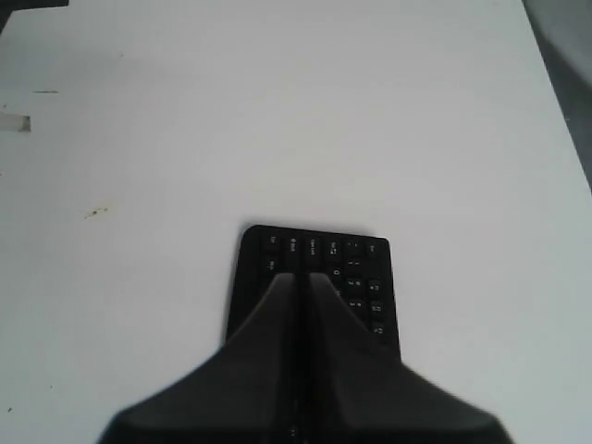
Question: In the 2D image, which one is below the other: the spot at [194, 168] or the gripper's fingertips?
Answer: the gripper's fingertips

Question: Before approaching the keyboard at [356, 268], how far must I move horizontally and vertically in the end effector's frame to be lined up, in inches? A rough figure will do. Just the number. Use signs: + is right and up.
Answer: (+2, -5)

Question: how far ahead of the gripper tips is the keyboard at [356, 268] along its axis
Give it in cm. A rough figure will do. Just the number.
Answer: 27

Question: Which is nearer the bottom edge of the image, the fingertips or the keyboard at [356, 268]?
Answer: the fingertips

